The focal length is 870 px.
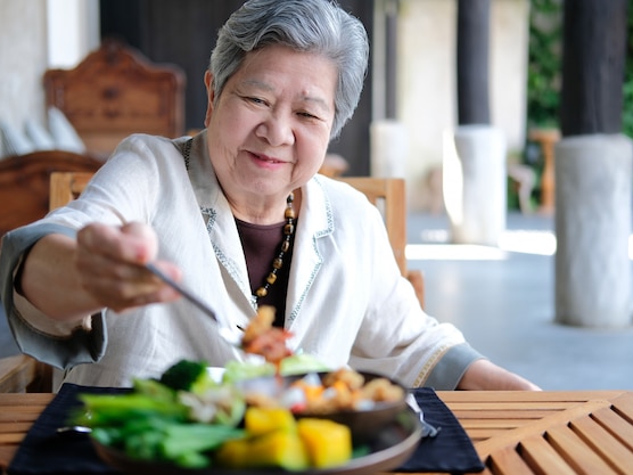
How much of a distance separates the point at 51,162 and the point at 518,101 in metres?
10.1

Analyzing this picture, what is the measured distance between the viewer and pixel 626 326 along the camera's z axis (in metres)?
4.97

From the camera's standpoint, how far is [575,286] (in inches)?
194

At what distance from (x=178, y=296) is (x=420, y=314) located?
855mm

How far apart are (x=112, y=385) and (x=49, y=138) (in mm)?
5716

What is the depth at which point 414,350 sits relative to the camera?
66.3 inches

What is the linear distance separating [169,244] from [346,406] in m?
0.71

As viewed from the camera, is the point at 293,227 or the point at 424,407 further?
the point at 293,227

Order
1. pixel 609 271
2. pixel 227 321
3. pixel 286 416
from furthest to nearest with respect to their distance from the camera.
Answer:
1. pixel 609 271
2. pixel 227 321
3. pixel 286 416

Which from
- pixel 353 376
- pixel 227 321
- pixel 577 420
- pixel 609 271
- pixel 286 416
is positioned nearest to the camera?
pixel 286 416

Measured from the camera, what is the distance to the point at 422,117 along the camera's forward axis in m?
14.0

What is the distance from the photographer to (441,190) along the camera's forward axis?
13.2 m

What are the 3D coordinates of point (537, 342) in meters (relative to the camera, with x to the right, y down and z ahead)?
(1.18, 0.56, 4.59)

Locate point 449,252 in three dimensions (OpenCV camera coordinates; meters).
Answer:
(1.25, 0.14, 8.15)

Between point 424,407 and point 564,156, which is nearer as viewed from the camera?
point 424,407

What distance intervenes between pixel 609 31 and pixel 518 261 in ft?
9.81

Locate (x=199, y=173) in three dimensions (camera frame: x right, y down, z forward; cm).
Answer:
(-22, -12, 164)

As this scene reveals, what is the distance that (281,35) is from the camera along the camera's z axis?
4.85 ft

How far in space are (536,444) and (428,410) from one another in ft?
0.55

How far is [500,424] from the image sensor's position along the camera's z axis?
1.22 m

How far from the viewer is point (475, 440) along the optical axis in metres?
1.15

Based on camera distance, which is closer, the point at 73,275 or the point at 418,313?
the point at 73,275

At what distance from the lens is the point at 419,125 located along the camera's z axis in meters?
14.0
